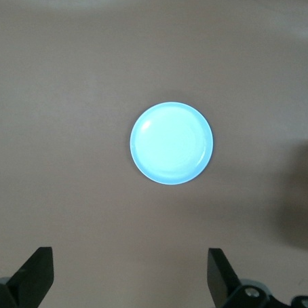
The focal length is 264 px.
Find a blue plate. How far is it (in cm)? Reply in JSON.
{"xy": [171, 141], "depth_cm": 60.6}
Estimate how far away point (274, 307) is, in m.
0.103
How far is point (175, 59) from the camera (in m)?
0.593
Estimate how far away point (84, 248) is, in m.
0.651
